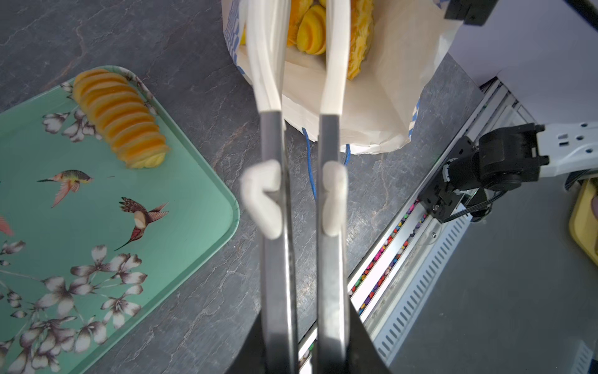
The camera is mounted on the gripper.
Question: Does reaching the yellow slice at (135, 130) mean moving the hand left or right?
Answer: Left.

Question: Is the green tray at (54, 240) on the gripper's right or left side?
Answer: Left.

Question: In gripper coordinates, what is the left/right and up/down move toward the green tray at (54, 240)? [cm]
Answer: Left 31.4 cm, down 9.3 cm.

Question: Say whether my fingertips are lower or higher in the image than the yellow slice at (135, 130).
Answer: Lower.

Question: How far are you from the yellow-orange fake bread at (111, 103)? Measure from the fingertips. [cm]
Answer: 34.9 cm.

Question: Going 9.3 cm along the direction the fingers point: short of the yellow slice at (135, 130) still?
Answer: Yes.

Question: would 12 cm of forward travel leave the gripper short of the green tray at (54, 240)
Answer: Yes.

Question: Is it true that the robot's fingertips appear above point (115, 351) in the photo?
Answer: Yes.

